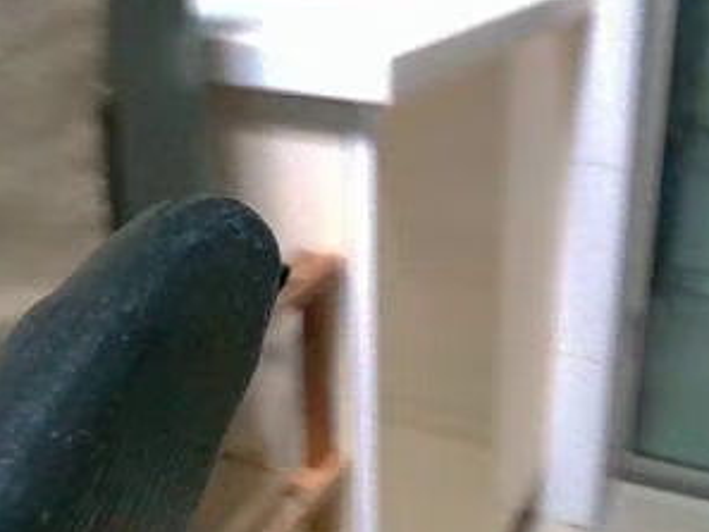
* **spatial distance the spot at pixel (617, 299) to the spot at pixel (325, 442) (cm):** 46.1
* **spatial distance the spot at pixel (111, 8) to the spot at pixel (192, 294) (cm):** 43.6
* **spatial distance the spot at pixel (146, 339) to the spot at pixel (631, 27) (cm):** 100.0
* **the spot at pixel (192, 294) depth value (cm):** 8.5
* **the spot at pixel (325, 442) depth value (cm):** 78.6
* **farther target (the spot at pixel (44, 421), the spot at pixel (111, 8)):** spot at pixel (111, 8)
